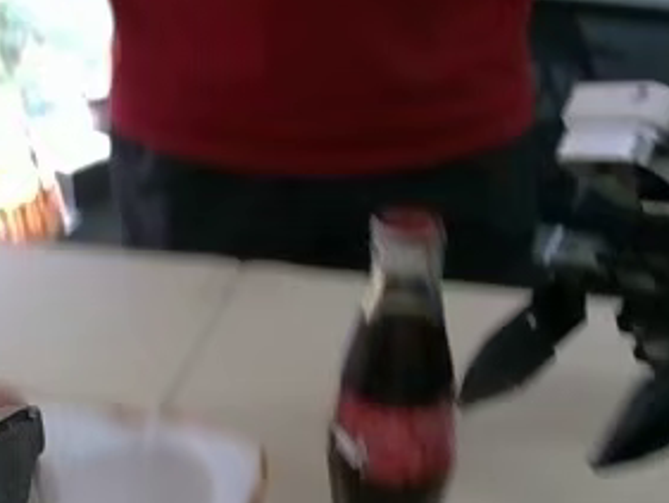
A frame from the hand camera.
> Compared with the surface at x=186, y=334, is the surface at x=363, y=179 closer to the camera?
No
> How far is the surface at x=301, y=208 from where the picture was taken? Answer in a sentence.
The surface at x=301, y=208 appears at a camera distance of 34.9 inches.
> Camera distance of the surface at x=358, y=72? Answer in a sentence.
The z-distance from the camera to the surface at x=358, y=72 is 33.0 inches.
> Less than 7.7 inches between the lens and the surface at x=32, y=449?
Yes
> At what distance from the camera does the surface at x=5, y=470 appear? Answer in a sentence.
Relative to the camera, the surface at x=5, y=470 sits at a depth of 3.5 inches.
> How far apart, point to point, are the surface at x=301, y=208 and the surface at x=186, y=334? Answer in a sentence.
A straight line from the surface at x=301, y=208 to the surface at x=186, y=334 would be 10.4 inches long.
